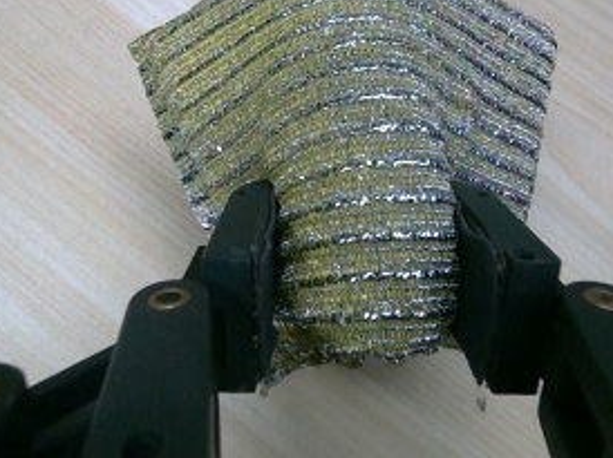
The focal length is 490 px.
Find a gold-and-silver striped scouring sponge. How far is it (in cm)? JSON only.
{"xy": [347, 79], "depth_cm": 9.6}
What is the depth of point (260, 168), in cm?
10.2
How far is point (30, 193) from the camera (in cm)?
15.5
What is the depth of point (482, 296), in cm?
8.1
